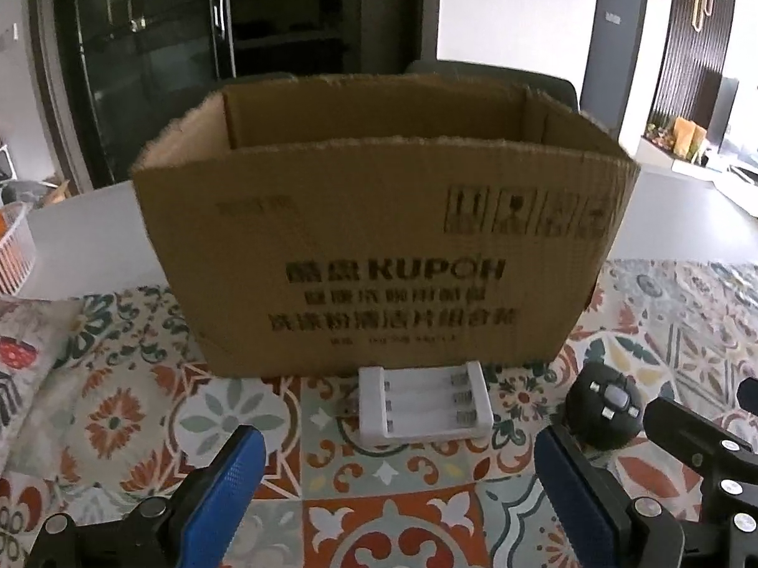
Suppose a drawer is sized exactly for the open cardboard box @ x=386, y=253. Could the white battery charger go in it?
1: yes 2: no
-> 1
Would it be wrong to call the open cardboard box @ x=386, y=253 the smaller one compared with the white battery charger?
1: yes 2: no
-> 1
